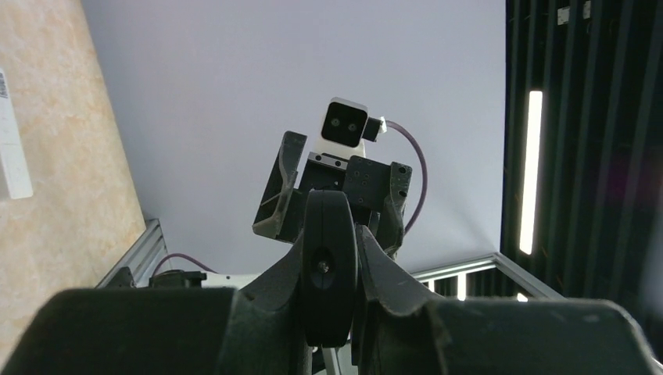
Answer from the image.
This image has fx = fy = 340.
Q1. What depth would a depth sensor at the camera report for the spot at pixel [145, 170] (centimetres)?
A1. 78.2 cm or so.

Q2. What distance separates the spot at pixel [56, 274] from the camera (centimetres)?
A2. Approximately 44.5 cm.

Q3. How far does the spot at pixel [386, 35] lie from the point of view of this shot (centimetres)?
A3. The camera is 80.0 cm from the spot at pixel [386, 35].

